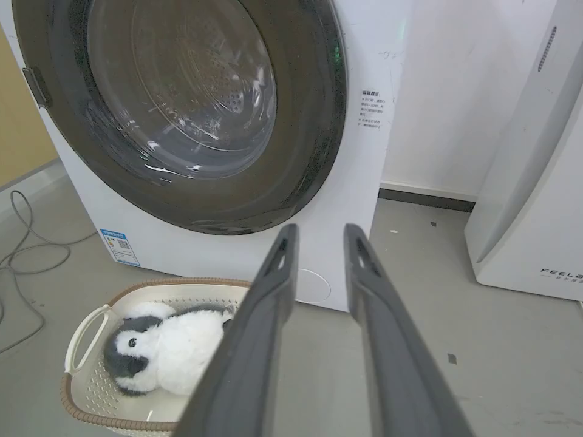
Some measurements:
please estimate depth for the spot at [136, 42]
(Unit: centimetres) Around 45.8 cm
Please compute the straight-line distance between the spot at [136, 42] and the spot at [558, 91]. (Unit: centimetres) Around 68.8 cm
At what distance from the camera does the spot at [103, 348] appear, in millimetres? Around 512 mm
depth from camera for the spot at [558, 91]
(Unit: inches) Around 17.9 in
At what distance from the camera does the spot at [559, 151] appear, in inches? Around 18.6 in
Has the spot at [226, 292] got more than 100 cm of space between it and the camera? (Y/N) N
